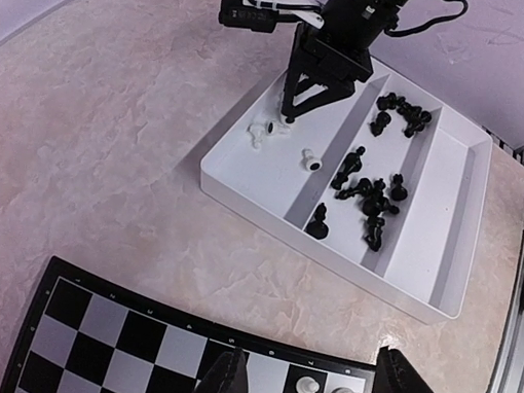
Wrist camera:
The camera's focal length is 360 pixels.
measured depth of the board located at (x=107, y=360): 0.21 metres
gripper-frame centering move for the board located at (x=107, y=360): 0.14 metres to the left; 0.12 metres down
